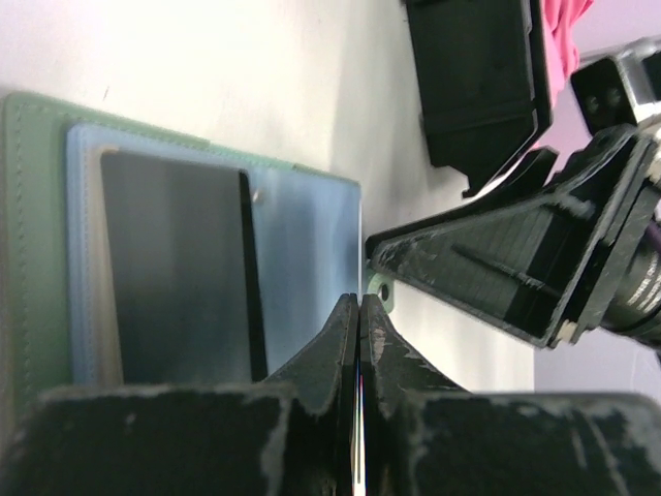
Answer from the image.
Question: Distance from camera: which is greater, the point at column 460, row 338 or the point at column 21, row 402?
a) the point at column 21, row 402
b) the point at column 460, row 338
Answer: b)

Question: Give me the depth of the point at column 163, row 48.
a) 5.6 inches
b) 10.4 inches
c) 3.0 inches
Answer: a)

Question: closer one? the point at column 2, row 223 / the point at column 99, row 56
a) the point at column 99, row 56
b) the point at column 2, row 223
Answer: b)

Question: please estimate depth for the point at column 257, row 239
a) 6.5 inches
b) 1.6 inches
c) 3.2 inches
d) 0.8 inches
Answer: a)

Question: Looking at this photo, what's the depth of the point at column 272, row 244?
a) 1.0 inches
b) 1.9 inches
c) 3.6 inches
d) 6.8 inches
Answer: d)

